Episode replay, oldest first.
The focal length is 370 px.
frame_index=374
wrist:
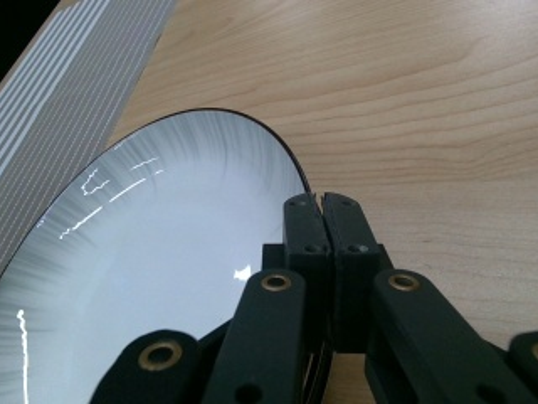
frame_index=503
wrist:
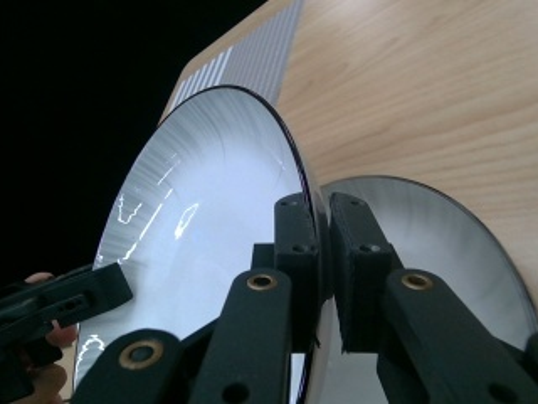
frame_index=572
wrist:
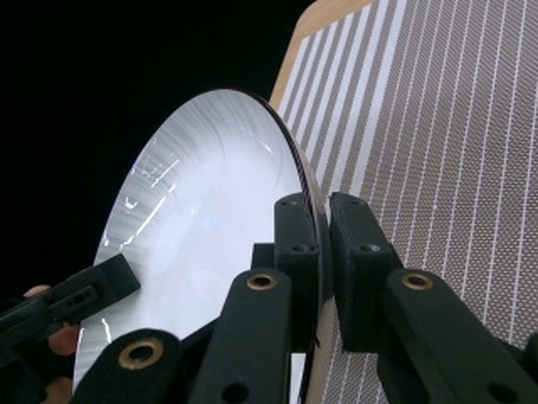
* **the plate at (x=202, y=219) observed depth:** 0.194 m
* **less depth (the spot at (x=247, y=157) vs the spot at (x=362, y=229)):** the spot at (x=362, y=229)
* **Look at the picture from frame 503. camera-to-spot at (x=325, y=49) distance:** 0.372 m
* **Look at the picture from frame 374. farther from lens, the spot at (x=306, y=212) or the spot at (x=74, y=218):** the spot at (x=74, y=218)
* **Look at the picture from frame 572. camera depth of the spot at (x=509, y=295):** 0.177 m
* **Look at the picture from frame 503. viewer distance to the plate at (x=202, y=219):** 0.204 m
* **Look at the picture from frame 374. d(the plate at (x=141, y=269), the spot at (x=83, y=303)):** 0.038 m
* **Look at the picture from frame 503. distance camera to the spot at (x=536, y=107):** 0.187 m
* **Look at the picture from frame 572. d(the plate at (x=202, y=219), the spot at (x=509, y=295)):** 0.161 m
